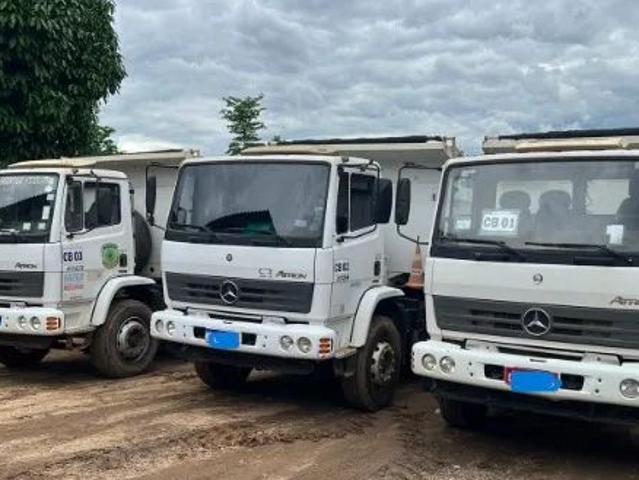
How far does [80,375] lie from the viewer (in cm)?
934

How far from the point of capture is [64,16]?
13.3 metres

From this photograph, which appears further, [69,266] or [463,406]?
[69,266]

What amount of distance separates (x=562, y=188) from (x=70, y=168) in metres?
5.41

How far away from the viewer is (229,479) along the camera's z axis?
5.52 meters

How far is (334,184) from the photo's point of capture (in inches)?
287

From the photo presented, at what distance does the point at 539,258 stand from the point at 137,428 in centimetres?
371

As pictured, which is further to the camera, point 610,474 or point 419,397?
point 419,397

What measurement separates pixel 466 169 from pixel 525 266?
3.31ft

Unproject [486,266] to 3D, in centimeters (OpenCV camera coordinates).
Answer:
(123, 19, 578)

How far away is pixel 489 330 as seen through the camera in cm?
583

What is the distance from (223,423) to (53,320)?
8.00ft

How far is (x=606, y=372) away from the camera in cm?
526

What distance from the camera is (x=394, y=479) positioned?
222 inches

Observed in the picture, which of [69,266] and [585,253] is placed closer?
[585,253]

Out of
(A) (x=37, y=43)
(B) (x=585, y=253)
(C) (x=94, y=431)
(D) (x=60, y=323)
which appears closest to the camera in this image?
(B) (x=585, y=253)

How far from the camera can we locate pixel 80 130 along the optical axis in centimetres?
1463

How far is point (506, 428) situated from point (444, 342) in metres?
1.53

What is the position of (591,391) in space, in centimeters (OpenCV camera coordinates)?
(185, 103, 530)

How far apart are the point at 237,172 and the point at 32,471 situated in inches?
128

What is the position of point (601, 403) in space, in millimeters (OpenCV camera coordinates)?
(1967, 1138, 5424)

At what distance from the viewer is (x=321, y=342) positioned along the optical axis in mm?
6927

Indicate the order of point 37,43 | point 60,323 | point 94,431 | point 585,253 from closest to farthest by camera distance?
point 585,253 < point 94,431 < point 60,323 < point 37,43
